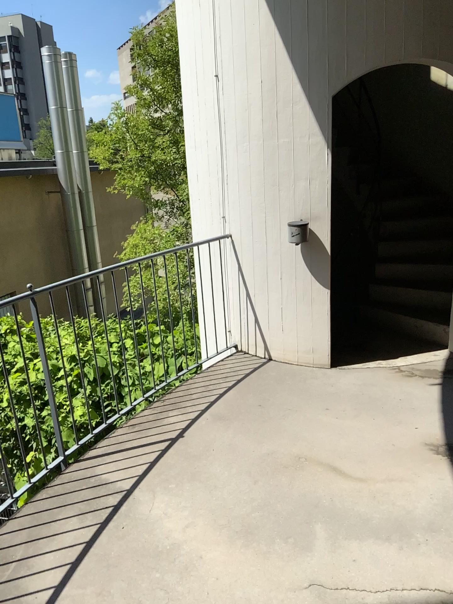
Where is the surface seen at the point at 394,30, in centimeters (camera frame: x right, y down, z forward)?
(110, -172, 327)

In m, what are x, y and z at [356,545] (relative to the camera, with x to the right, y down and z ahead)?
(0.56, 1.06, 2.14)

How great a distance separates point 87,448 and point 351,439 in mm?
1539

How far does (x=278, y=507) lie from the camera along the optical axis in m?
2.40

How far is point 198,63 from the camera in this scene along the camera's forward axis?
13.2 feet

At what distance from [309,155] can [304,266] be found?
81cm

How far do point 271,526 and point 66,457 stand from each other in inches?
49.1

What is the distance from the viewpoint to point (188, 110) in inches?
167

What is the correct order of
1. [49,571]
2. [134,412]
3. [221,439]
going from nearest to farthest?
[49,571], [221,439], [134,412]

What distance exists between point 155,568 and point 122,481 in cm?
65

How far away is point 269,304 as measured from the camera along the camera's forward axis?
4027 millimetres

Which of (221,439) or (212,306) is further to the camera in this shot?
(212,306)

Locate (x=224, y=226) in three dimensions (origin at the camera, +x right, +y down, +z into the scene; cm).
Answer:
(-1, -58, 422)

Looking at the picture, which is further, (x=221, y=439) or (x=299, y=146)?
(x=299, y=146)

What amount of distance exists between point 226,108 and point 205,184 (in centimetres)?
69

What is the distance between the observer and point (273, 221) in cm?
384

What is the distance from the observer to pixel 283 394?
3.55m

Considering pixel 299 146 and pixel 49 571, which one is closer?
pixel 49 571

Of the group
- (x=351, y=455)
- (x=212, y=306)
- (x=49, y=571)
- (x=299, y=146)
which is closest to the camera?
(x=49, y=571)

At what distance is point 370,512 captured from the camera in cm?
233

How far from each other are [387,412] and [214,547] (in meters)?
1.54

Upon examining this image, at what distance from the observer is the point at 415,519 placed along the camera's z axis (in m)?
2.27

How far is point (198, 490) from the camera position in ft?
8.36
